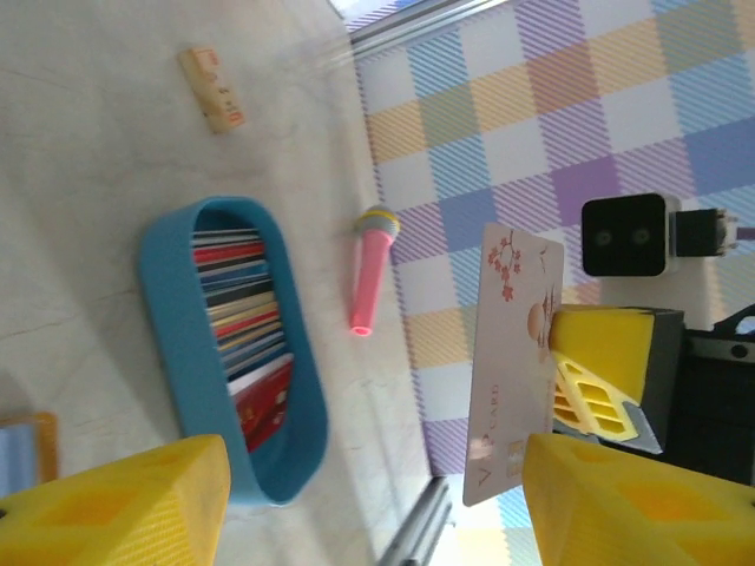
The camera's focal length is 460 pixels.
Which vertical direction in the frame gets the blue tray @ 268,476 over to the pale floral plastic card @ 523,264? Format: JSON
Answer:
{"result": "up"}
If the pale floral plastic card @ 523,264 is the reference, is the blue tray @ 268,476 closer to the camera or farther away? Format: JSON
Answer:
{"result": "farther"}
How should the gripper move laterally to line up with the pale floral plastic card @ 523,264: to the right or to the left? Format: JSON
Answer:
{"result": "right"}
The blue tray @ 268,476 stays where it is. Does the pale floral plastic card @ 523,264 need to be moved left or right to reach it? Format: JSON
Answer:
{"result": "left"}
